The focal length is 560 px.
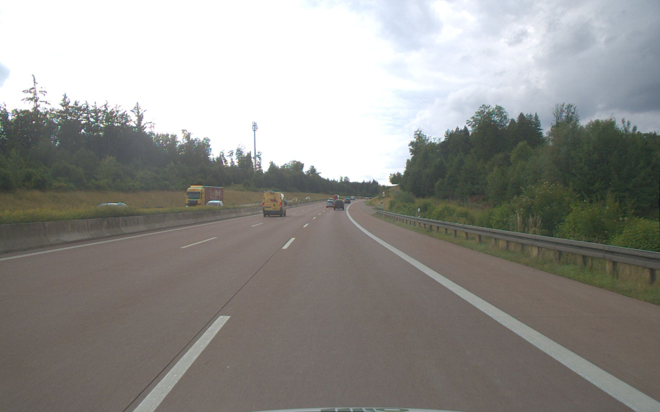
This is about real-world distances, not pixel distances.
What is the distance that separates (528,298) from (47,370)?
284 inches

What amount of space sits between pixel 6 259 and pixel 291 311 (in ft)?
35.4

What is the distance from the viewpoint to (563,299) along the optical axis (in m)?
9.14

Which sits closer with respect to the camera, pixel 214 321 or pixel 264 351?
pixel 264 351

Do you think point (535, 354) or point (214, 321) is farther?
point (214, 321)

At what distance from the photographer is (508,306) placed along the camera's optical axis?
27.8 feet

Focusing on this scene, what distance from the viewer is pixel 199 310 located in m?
8.01

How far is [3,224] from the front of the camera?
17.2 meters

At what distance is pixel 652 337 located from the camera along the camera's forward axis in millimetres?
6560

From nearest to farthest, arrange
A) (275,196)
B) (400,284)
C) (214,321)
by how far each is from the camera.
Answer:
(214,321) → (400,284) → (275,196)

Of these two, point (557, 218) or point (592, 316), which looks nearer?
point (592, 316)

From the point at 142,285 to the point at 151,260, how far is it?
179 inches

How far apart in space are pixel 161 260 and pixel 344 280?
6.04 metres

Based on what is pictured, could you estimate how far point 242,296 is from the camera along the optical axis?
922 cm

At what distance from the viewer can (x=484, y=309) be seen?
8.30 m

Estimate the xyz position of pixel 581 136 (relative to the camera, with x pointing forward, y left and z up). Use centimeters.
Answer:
(6699, -2975, 767)

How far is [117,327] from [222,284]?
12.2ft

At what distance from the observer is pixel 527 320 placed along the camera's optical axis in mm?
7531

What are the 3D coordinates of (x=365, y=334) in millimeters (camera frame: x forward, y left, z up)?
(6549, -359, -1480)

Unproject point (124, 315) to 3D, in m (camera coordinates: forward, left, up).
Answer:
(7.59, 2.88, -1.47)

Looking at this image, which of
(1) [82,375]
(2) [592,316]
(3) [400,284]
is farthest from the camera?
(3) [400,284]

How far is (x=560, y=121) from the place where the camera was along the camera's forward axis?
243 feet

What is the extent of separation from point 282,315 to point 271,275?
4159mm
